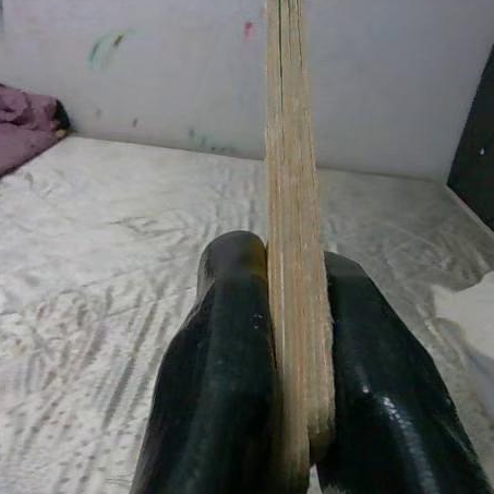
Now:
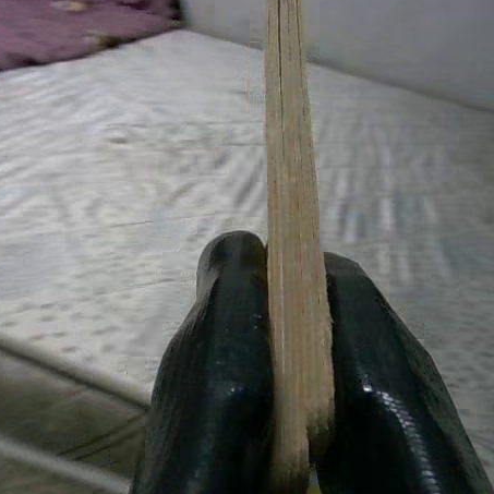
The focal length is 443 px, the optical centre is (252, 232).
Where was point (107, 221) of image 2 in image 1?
out of view
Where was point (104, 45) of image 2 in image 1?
out of view
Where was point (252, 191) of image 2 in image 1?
[127, 389]
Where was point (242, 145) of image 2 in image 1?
[122, 312]
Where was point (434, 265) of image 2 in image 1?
hidden
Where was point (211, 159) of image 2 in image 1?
[84, 348]
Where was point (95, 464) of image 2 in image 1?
out of view
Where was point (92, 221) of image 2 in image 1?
out of view
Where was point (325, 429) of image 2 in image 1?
on the gripper
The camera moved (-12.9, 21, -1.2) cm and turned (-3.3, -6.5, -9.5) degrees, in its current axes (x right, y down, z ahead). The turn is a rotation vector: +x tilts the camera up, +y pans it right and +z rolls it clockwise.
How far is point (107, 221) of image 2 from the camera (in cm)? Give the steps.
Match in image 1: out of view, so can't triangulate
Estimated depth ~ 50.4 cm
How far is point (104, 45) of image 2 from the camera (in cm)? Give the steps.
Match in image 1: out of view, so can't triangulate
Estimated depth ~ 111.7 cm
